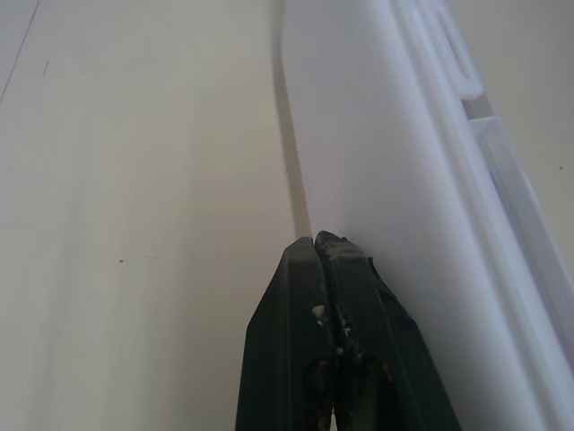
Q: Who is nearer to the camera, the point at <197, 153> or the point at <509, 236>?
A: The point at <509, 236>, I think.
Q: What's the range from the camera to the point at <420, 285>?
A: It's about 7.2 centimeters away.
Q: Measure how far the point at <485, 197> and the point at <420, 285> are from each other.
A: ~2.1 centimeters
